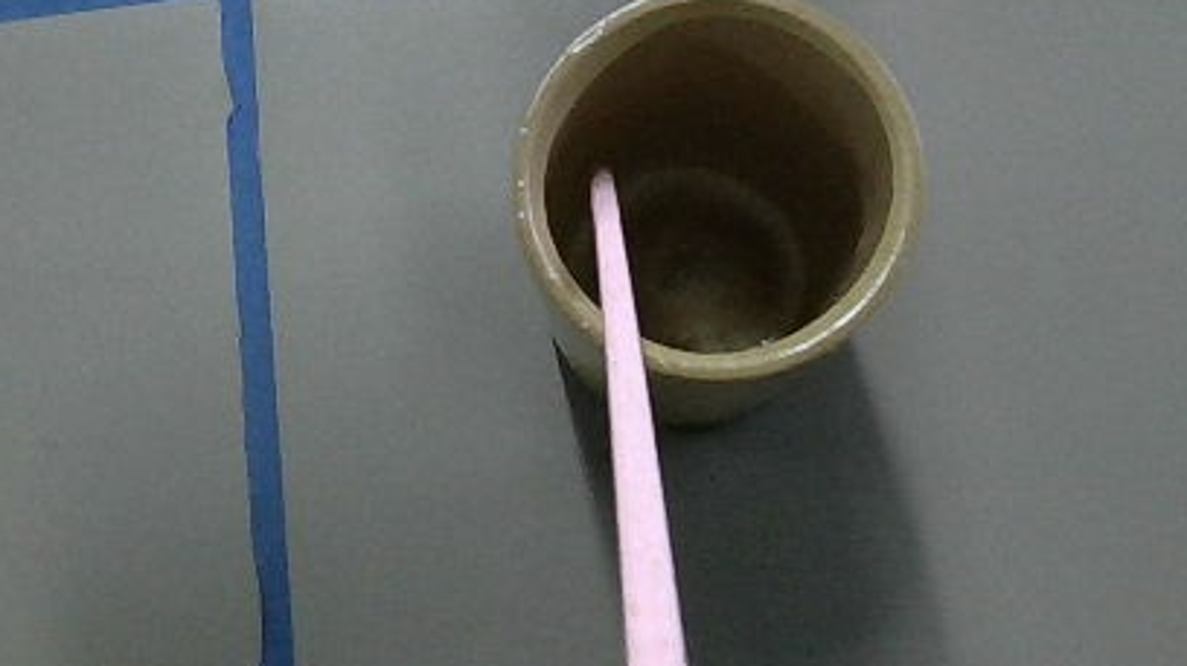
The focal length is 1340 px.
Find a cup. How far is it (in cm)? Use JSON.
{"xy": [757, 138], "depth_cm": 34.7}
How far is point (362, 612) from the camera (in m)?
0.383
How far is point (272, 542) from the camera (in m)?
0.388
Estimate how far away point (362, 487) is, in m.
0.391
